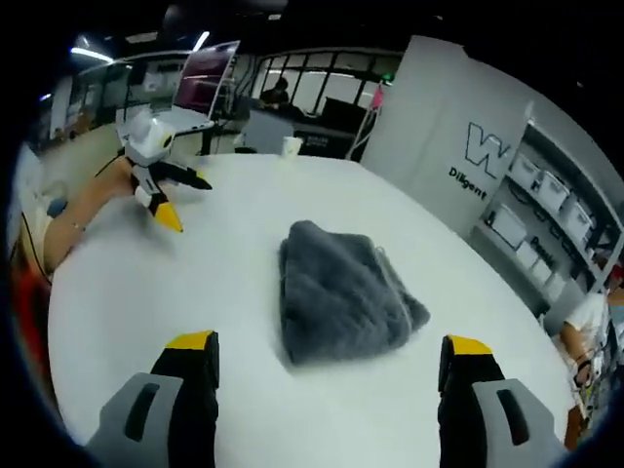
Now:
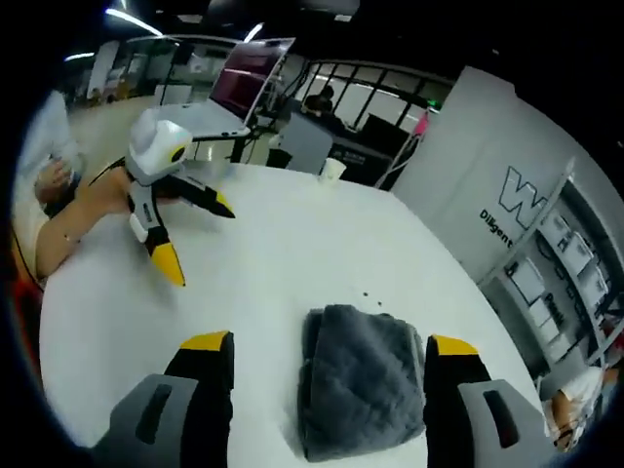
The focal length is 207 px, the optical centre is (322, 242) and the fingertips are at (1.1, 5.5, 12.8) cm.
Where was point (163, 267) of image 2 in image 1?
[164, 220]
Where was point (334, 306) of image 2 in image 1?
[297, 222]
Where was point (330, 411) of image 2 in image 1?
[303, 300]
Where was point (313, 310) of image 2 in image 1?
[284, 240]
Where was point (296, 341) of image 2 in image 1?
[273, 265]
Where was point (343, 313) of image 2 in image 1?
[305, 225]
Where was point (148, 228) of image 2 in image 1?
[151, 194]
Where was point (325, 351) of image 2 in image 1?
[293, 255]
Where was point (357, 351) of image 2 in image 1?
[319, 251]
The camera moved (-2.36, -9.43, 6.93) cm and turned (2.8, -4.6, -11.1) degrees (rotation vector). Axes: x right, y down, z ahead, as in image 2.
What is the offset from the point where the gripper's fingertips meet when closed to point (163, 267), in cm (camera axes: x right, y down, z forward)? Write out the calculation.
Same point in image 1: (164, 220)
Lens distortion: too large to triangulate
Estimated depth ≈ 16.8 cm
Right of the camera ≈ -16.6 cm
Down from the camera ≈ 2.6 cm
Offset = (right, down, depth) − fingertips = (-16.6, 2.6, 16.8) − (1.1, 5.5, 12.8) = (-17.7, -2.9, 4.0) cm
Between the fingers? no
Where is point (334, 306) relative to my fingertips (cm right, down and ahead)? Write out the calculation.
Same point in image 1: (297, 222)
Lens distortion: small
Without the rotation = (297, 222) rotated by (-2.8, 4.6, 11.1) degrees = (317, 229)
Shift in y = 229 − 306 = -77 px
Pixels from centre = 229 − 242 = -13 px
Depth = (focal length × move down − pixels from centre × move ahead) / shift = (207 × (-9.43) − (-13) × 6.93) / (-77) = (-1952.01 − (-90.09)) / (-77) = -1861.92 / (-77) = 24.2 cm
Right of the camera ≈ 1.6 cm
Down from the camera ≈ 7.8 cm
Offset = (right, down, depth) − fingertips = (1.6, 7.8, 24.2) − (1.1, 5.5, 12.8) = (0.5, 2.3, 11.4) cm
Between the fingers? no
